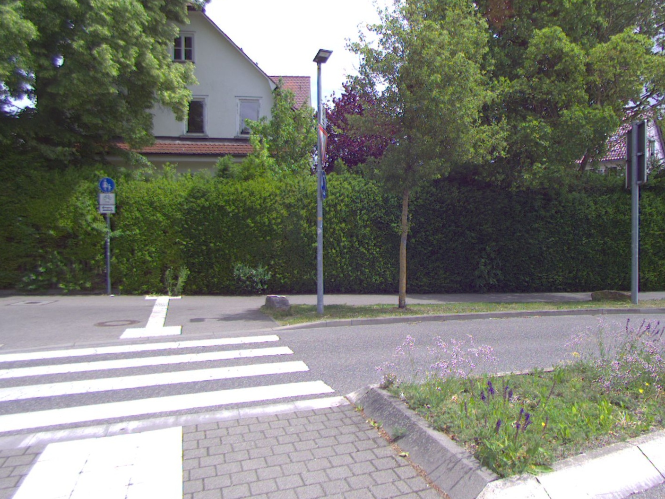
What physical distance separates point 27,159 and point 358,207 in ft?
31.2

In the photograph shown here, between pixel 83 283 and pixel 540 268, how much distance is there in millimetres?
13793

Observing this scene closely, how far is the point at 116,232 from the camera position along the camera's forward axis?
13982 millimetres

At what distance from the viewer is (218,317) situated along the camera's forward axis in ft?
31.0

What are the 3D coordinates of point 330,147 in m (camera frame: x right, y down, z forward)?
(-0.05, -3.38, 16.19)

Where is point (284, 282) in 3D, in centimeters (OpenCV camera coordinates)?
(-140, 94, 1420)

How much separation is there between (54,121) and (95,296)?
801cm

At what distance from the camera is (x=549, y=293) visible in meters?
13.3

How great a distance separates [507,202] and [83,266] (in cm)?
1286

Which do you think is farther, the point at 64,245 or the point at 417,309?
the point at 64,245

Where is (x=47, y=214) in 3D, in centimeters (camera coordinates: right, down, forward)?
(-779, -94, 1378)

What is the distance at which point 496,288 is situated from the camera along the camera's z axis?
14.3 meters

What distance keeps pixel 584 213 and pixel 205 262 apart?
12109 millimetres

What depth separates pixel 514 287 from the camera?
14.5 meters

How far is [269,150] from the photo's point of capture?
1713 cm

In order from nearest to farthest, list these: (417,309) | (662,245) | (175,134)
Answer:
1. (417,309)
2. (662,245)
3. (175,134)

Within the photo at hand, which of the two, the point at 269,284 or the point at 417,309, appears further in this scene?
the point at 269,284

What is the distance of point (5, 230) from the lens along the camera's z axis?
13823 mm

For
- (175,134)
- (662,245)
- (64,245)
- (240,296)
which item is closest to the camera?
(240,296)

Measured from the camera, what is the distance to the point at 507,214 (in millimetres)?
14353

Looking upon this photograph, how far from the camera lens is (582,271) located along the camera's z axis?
14.6 meters

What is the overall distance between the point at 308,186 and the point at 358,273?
295 cm

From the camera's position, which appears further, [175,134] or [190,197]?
[175,134]
